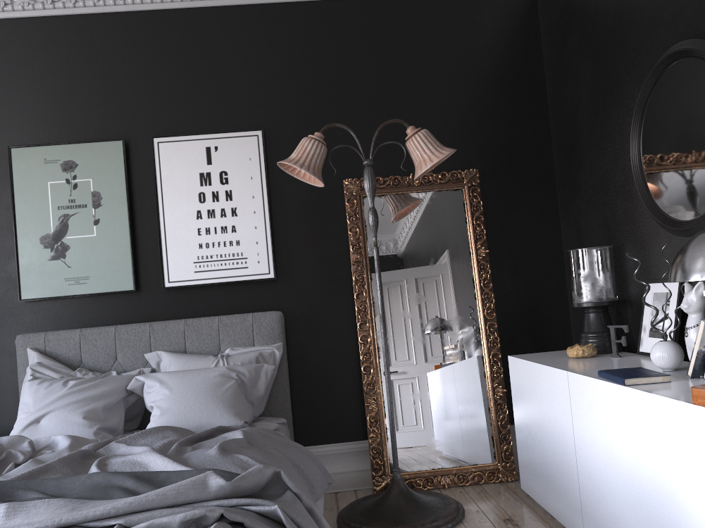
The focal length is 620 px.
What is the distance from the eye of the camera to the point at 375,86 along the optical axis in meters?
4.57

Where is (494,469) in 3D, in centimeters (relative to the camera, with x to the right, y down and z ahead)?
(97, 141, 424)

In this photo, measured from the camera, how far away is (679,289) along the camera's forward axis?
10.2 feet

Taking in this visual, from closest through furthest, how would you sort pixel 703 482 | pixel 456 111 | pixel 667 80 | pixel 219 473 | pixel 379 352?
pixel 703 482 < pixel 219 473 < pixel 667 80 < pixel 379 352 < pixel 456 111

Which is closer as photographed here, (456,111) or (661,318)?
(661,318)

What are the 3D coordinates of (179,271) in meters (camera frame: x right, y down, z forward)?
(-1.21, 0.05, 4.34)

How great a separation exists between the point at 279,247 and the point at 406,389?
4.40ft

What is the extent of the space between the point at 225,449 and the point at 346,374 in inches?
64.1

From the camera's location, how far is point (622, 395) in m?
2.51

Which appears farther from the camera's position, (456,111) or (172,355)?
(456,111)

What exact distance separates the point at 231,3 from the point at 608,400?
12.0ft

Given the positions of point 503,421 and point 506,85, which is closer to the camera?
point 503,421

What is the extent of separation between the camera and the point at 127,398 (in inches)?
152

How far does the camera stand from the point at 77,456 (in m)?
2.81

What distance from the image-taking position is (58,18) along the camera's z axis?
445 cm

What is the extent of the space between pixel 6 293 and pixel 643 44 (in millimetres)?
4278

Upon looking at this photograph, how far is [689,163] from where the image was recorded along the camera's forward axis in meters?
2.98

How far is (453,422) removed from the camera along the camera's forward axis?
14.0 feet

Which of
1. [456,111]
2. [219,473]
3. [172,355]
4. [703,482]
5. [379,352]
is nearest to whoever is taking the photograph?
[703,482]

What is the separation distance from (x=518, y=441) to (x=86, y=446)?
2.50m

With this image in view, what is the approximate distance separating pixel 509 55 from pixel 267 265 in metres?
2.37

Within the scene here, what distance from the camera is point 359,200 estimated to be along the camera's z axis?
4.45 metres

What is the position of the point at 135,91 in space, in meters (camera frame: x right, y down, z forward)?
(-1.54, -1.23, 4.45)
